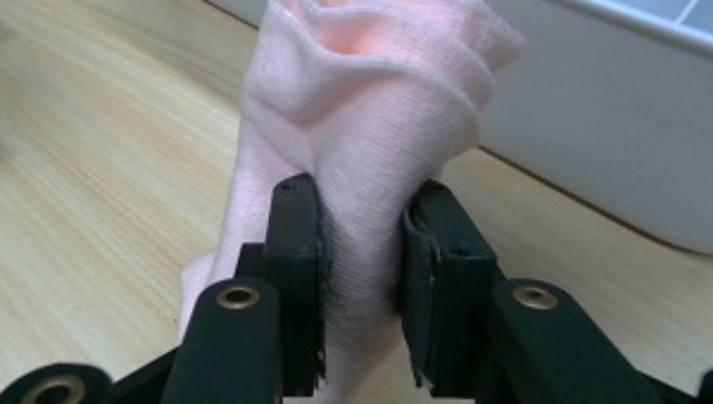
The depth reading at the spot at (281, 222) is 80 millimeters.
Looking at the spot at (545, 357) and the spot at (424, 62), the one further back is the spot at (424, 62).
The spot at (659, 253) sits 175 millimeters from the camera.
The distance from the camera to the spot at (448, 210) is 85 millimeters.
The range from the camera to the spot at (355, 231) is 88 millimeters.
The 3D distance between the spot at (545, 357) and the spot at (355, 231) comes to 38 millimeters.
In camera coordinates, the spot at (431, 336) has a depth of 75 millimeters.
